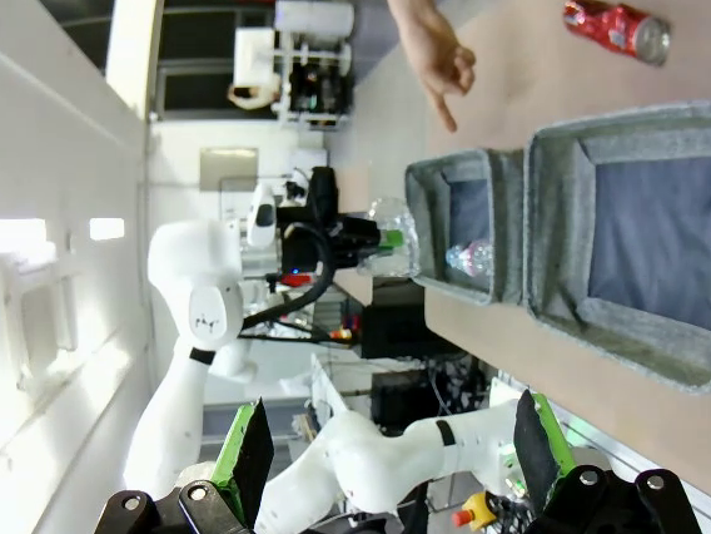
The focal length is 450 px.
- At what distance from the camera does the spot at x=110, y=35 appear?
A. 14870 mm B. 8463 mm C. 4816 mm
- C
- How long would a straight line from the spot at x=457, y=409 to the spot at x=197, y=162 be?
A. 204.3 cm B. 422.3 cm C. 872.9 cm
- B
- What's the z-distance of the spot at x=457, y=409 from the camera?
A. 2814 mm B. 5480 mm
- A
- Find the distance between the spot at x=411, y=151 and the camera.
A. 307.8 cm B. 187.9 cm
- A
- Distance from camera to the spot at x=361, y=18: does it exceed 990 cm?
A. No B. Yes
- A
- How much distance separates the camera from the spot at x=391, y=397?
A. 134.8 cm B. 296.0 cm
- B
